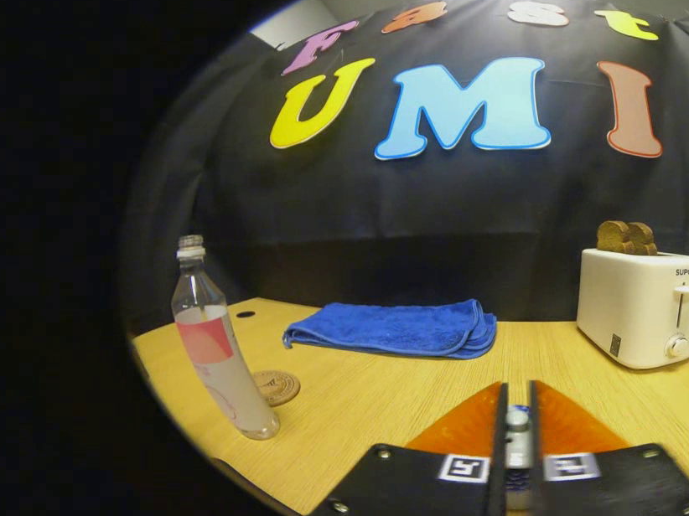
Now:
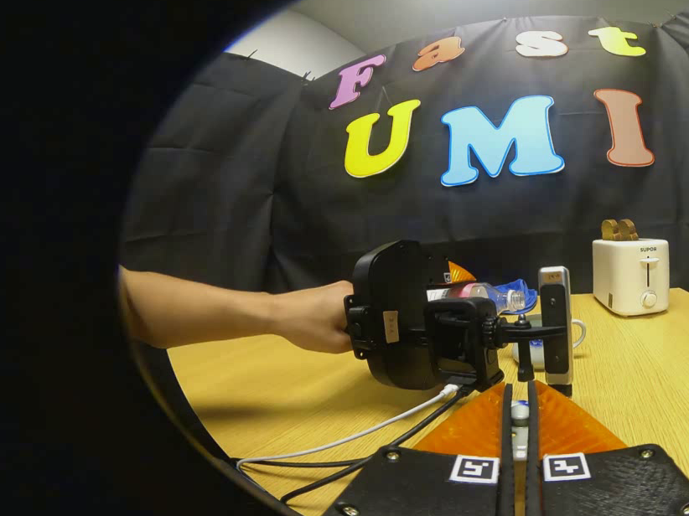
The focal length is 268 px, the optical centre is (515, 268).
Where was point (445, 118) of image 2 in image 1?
[399, 77]
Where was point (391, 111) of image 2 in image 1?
[339, 72]
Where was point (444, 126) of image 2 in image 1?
[395, 86]
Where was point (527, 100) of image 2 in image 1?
[510, 60]
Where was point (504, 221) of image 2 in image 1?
[454, 213]
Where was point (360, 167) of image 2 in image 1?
[284, 136]
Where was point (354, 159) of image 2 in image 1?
[281, 127]
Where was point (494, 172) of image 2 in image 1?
[449, 142]
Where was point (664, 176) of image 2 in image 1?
[672, 173]
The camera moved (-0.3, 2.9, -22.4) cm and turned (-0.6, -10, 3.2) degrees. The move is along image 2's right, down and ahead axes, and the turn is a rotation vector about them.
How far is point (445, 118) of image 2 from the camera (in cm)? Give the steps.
Match in image 1: (399, 77)
Lens distortion: too large to triangulate
Depth by eye ≈ 68.2 cm
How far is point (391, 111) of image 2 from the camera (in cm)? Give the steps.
Match in image 1: (339, 72)
Lens distortion: too large to triangulate
Depth by eye ≈ 69.0 cm
